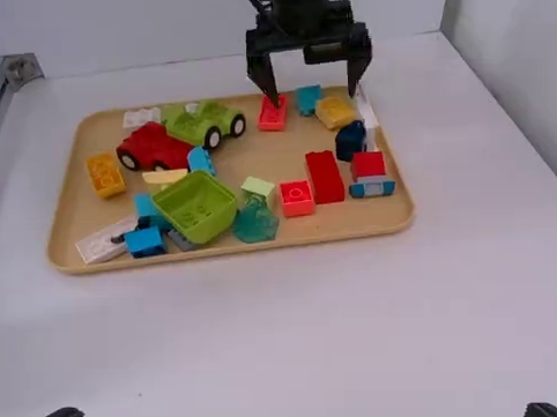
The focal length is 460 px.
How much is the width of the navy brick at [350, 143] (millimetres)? Something like 34 millimetres.
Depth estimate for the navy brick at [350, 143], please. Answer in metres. Somewhere near 0.515 metres.
